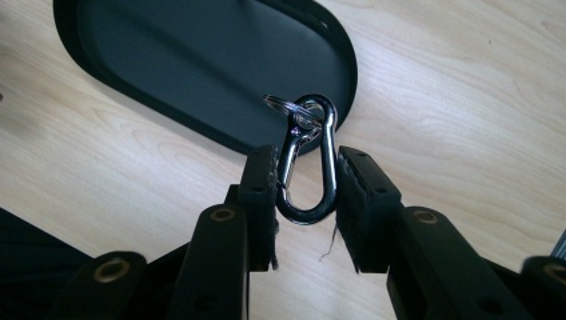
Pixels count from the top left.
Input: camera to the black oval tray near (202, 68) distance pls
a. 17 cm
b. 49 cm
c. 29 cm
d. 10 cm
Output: c
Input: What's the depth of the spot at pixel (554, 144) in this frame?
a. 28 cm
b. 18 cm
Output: a
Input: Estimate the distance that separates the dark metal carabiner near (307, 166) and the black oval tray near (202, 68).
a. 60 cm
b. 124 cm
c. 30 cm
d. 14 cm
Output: d
